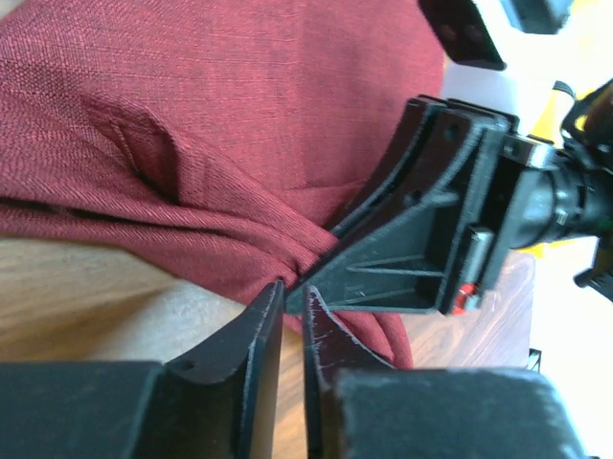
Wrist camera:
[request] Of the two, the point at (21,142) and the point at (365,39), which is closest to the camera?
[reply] I'd say the point at (21,142).
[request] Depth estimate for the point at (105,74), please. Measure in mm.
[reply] Estimated at 129 millimetres.
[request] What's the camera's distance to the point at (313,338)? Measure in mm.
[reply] Maybe 90 millimetres.
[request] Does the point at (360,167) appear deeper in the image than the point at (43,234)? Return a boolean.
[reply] True
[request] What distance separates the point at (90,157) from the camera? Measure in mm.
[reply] 127 millimetres, roughly.
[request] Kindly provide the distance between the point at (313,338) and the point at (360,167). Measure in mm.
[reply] Roughly 169 millimetres.
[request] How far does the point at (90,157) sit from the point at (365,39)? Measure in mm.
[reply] 181 millimetres
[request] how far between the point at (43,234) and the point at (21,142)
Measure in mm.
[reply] About 29 millimetres, straight-line.
